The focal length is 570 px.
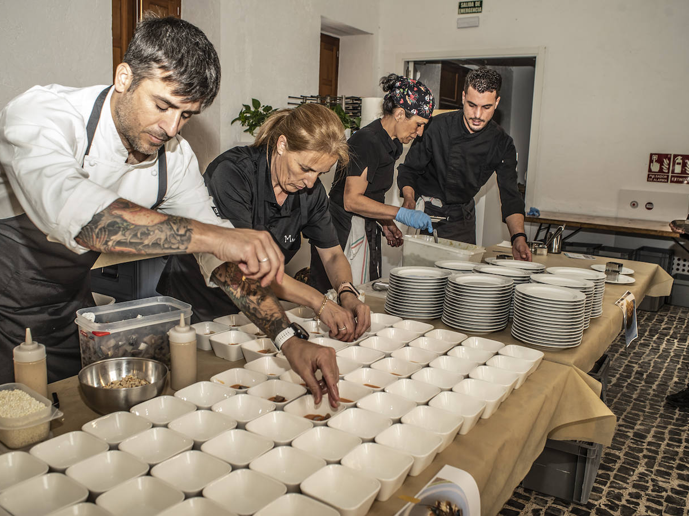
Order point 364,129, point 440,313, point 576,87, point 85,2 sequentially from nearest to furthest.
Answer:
1. point 440,313
2. point 364,129
3. point 85,2
4. point 576,87

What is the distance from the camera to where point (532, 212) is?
4931 mm

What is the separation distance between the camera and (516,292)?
2.02 meters

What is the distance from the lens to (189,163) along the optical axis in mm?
1660

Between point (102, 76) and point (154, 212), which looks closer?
point (154, 212)

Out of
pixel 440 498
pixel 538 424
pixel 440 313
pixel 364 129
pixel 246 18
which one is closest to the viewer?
pixel 440 498

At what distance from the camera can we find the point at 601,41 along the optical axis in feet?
19.2

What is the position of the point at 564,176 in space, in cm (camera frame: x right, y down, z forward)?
(240, -89, 623)

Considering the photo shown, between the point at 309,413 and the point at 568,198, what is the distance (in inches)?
222

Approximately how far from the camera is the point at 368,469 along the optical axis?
1.07 m

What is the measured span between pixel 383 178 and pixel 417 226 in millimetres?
398

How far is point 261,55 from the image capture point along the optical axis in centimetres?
510

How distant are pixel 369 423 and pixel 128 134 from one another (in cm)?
89

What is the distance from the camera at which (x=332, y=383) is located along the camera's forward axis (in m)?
1.29

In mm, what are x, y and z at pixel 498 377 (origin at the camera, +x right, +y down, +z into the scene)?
(403, 313, 1499)

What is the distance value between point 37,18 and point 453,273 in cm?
288

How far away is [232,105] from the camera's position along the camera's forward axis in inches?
192

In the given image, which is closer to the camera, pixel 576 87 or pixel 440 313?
pixel 440 313

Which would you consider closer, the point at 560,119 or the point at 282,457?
the point at 282,457

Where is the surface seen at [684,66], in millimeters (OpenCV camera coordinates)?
(3278, -1854, 5535)

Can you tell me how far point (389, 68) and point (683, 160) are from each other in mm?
3385

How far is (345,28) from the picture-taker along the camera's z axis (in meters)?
6.57

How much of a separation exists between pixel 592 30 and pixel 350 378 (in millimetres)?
5731
